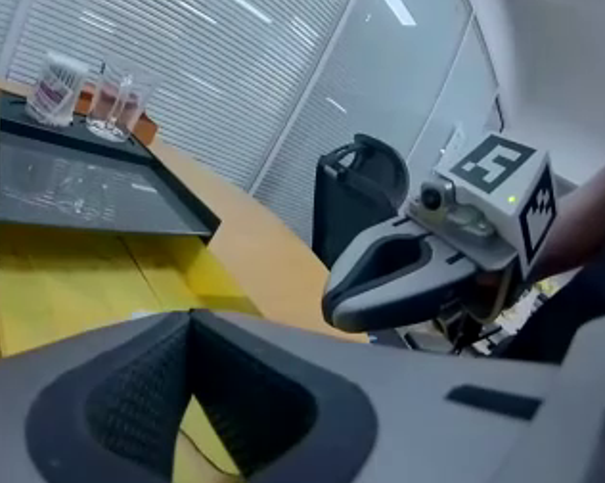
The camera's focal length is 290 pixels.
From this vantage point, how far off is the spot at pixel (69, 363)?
The spot at pixel (69, 363) sits about 61 mm away.
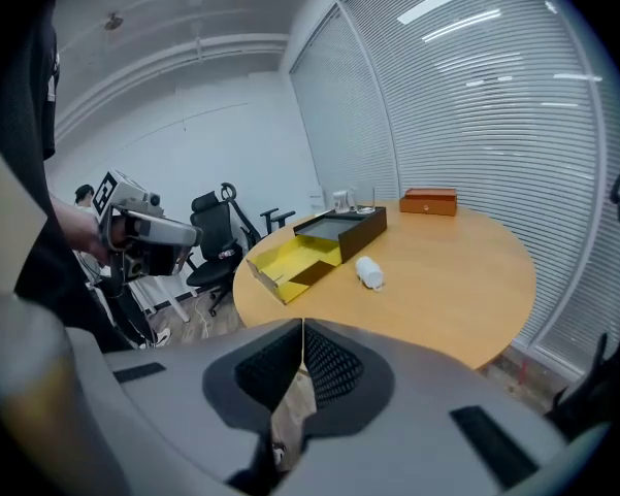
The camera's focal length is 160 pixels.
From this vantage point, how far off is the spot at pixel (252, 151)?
The spot at pixel (252, 151) sits about 1598 mm away.
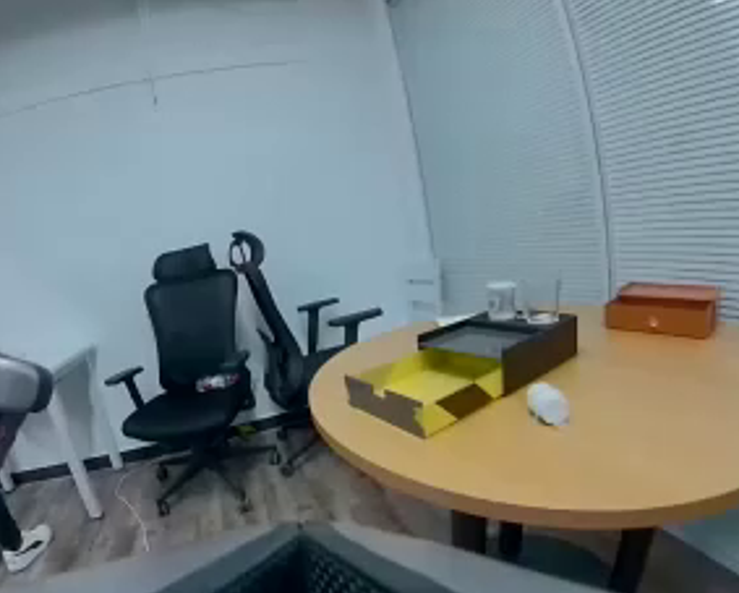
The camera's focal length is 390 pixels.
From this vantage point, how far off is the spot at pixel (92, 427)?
The spot at pixel (92, 427) sits about 1793 mm away.
